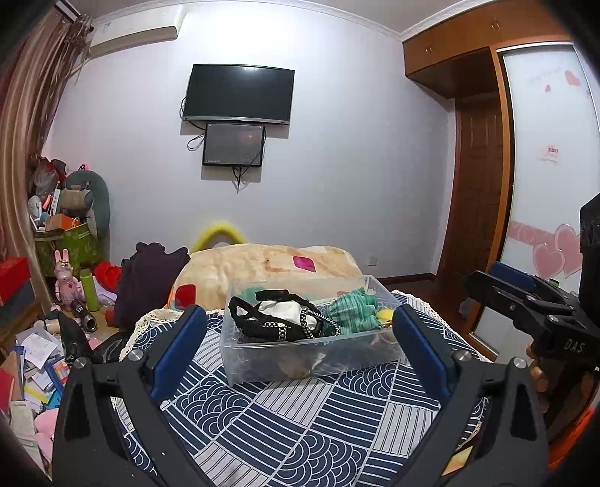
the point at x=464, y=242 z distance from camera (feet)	6.0
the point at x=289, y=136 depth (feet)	5.0
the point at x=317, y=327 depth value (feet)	0.9
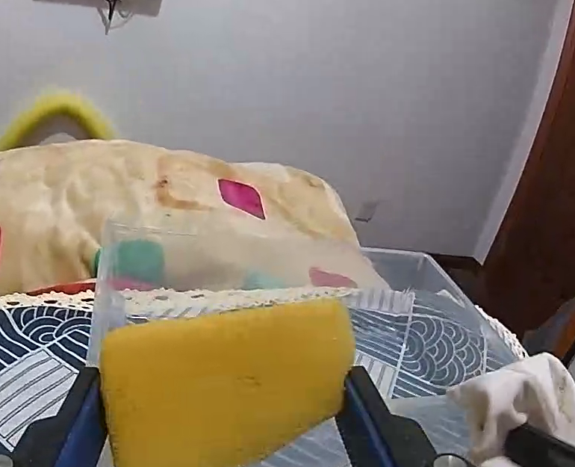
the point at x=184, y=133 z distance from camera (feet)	5.1
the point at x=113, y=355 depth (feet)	0.3
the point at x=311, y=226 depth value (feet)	2.8
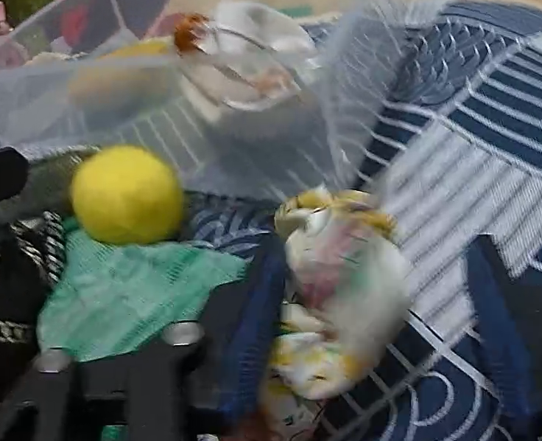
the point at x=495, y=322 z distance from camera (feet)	0.3
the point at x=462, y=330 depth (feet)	0.4
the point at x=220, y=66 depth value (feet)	0.5
